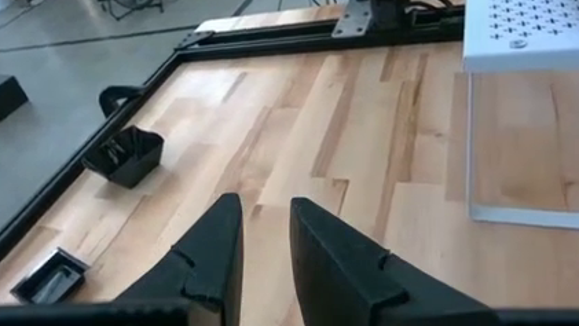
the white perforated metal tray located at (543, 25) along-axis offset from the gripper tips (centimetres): 20.0
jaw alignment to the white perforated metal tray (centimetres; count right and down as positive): (+19.6, -2.6)
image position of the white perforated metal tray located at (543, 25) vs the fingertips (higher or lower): higher
